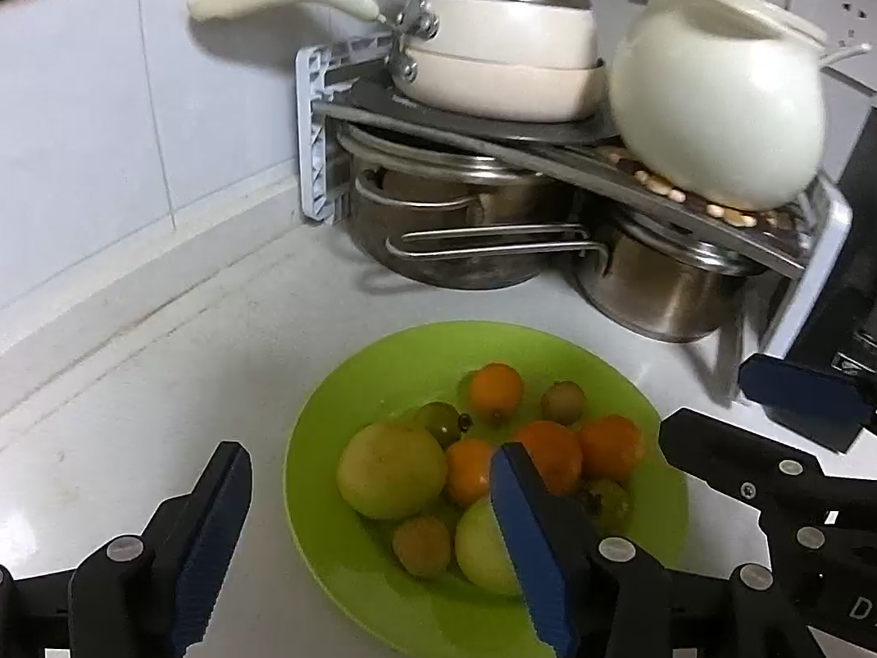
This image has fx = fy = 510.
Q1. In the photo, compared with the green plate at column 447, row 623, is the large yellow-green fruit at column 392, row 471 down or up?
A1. up

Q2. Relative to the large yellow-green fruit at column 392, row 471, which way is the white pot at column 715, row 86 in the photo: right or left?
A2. right

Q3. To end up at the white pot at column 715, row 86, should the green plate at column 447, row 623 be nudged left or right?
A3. right

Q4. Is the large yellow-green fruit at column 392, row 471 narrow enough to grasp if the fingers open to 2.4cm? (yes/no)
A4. no

